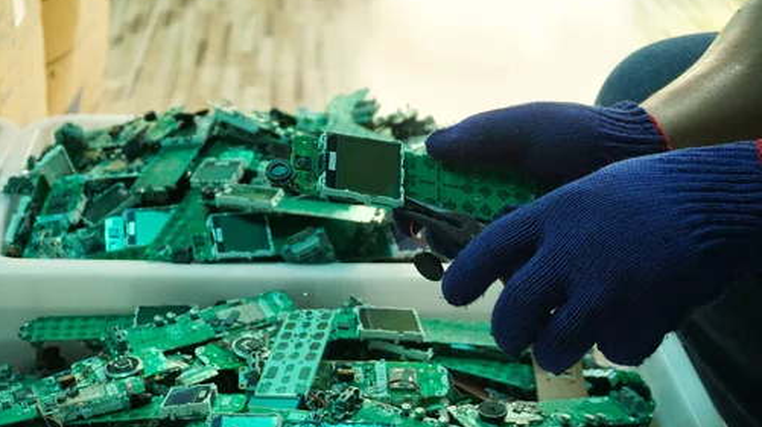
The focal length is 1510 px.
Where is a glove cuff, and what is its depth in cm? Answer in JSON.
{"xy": [631, 131], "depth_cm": 117.4}
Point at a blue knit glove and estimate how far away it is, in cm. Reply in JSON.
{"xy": [551, 139], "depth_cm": 114.8}
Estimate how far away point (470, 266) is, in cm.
106.8
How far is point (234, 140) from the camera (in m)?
1.449
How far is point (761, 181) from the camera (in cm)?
104.3
